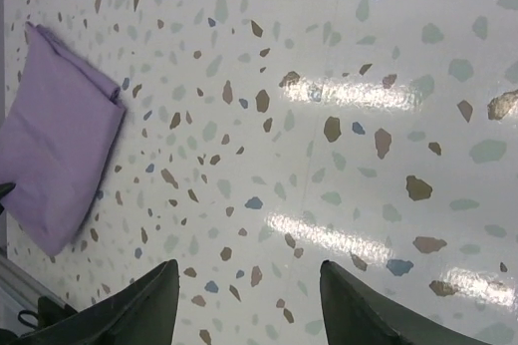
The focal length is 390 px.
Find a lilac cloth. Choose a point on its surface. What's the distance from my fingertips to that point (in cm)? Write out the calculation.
Where the fingertips would meet: pixel (248, 269), depth ≈ 14.9 cm
Lilac cloth: pixel (50, 147), depth ≈ 53.5 cm
Ahead = object depth - fingertip depth = 53.5 - 14.9 = 38.6 cm
Right of the fingertips ≈ -27.6 cm
Down from the fingertips ≈ -12.2 cm
Total distance = √(ahead² + right² + down²) = √(38.6² + (-27.6)² + (-12.2)²) = 49.0 cm
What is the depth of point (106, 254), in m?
0.509
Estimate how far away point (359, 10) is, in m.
0.275
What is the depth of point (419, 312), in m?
0.274
